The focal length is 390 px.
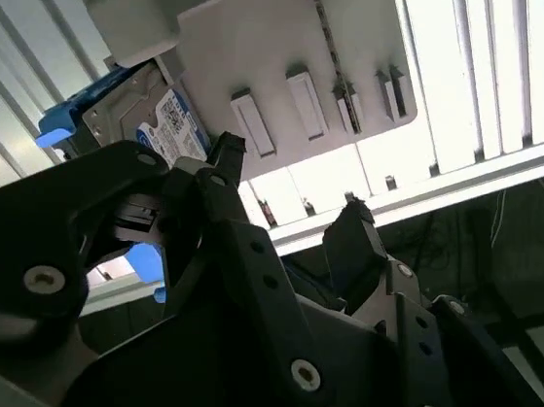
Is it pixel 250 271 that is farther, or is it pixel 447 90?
pixel 447 90

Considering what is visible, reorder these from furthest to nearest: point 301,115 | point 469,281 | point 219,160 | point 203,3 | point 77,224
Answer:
point 469,281
point 301,115
point 203,3
point 219,160
point 77,224

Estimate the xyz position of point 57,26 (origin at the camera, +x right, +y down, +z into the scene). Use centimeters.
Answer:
(-16.4, -13.5, 29.2)

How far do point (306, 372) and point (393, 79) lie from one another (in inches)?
10.41

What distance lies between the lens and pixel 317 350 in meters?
0.068

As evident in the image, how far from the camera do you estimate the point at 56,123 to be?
16.3 cm

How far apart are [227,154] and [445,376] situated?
0.093m

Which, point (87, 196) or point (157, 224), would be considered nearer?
point (87, 196)

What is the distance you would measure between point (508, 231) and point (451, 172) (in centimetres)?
123.7

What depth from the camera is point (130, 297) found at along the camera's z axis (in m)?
0.442

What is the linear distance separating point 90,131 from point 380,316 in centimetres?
14.4

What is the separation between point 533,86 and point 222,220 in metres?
0.327

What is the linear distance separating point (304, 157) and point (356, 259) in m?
0.216

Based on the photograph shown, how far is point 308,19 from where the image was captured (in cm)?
28.1

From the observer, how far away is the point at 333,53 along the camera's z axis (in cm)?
29.2

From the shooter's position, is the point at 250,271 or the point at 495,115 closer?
the point at 250,271

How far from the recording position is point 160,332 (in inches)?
2.69

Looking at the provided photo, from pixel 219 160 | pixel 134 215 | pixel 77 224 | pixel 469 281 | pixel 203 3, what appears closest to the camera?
pixel 77 224

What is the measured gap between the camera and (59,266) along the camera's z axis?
6.3 cm

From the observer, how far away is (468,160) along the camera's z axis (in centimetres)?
34.7

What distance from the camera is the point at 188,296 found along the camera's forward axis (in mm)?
90

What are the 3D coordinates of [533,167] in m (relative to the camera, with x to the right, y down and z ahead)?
(0.238, -0.033, 0.350)

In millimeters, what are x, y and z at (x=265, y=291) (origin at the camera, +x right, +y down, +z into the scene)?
(-1, 17, 75)
